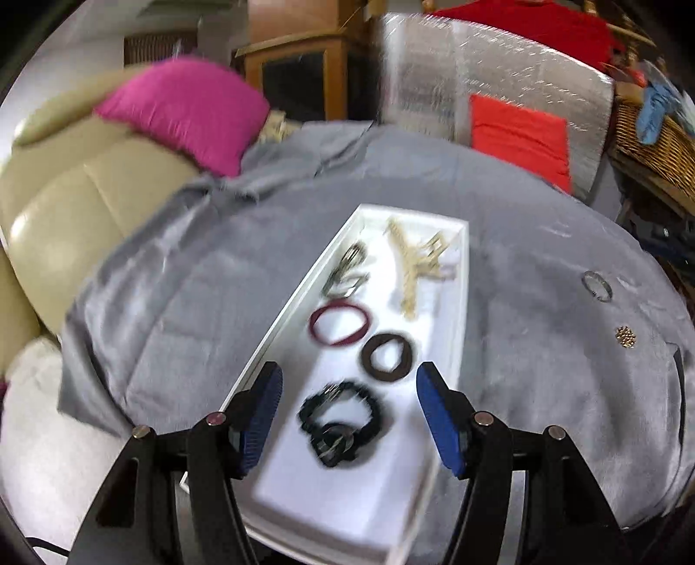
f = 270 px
> Need the farther of point (482, 330) and point (224, 304) from the camera.
(a) point (224, 304)
(b) point (482, 330)
a
> Is point (342, 207) farther from the camera than point (293, 457), or is it the other way around?
(a) point (342, 207)
(b) point (293, 457)
a
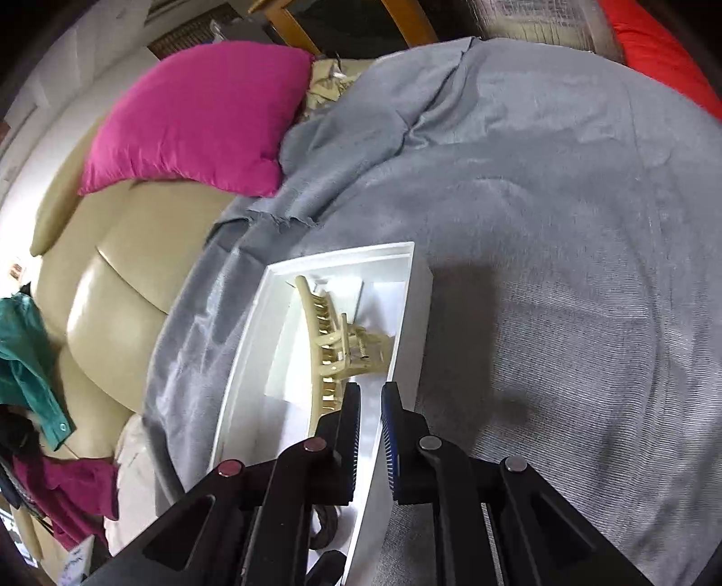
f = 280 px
> Need the farther of point (559, 477) and point (523, 336) from the camera.
(a) point (559, 477)
(b) point (523, 336)
b
> Is point (471, 299) farther from the camera than point (158, 322), or is it the other way around?
(a) point (471, 299)
(b) point (158, 322)
b
